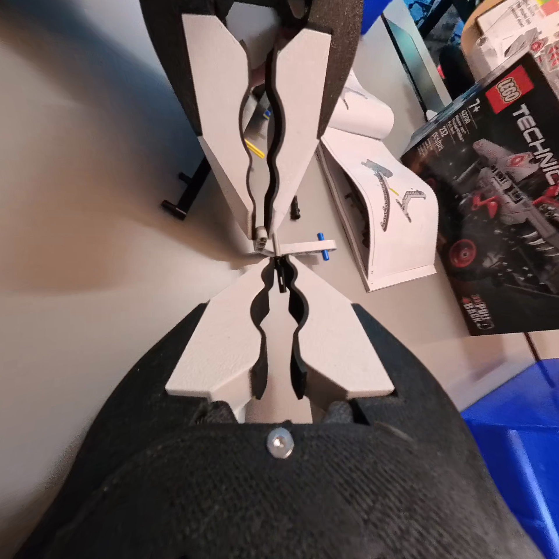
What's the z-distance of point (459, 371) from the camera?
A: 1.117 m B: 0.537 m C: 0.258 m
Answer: C
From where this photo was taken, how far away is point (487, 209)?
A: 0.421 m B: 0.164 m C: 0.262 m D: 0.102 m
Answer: C
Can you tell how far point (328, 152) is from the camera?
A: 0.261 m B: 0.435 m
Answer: A
